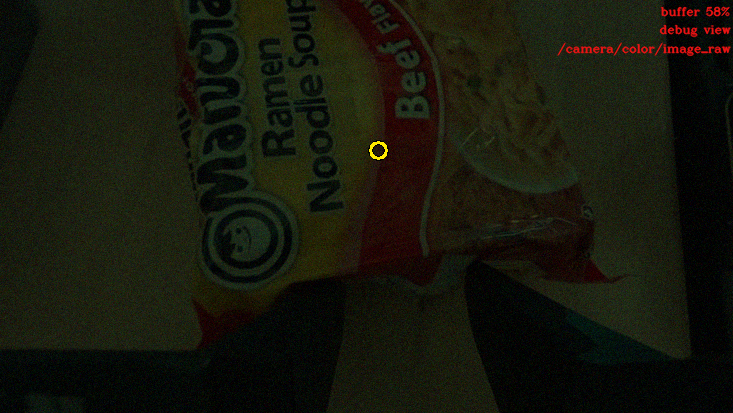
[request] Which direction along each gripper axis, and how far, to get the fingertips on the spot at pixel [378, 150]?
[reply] 0.8 centimetres left, 3.8 centimetres up and 0.8 centimetres back
